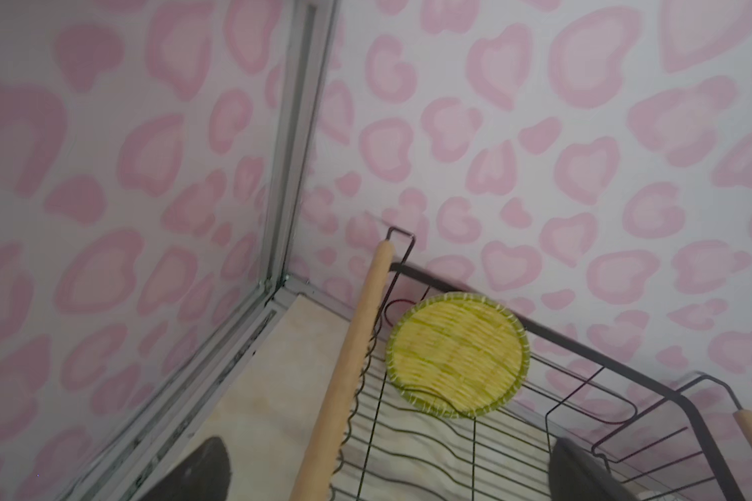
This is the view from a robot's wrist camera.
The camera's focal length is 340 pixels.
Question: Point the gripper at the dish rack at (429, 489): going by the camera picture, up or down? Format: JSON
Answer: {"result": "down"}

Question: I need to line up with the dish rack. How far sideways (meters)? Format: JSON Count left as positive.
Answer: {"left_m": -0.056}

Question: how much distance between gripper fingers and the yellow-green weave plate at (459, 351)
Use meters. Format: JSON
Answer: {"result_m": 0.351}

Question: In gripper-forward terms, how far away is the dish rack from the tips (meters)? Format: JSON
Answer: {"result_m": 0.180}

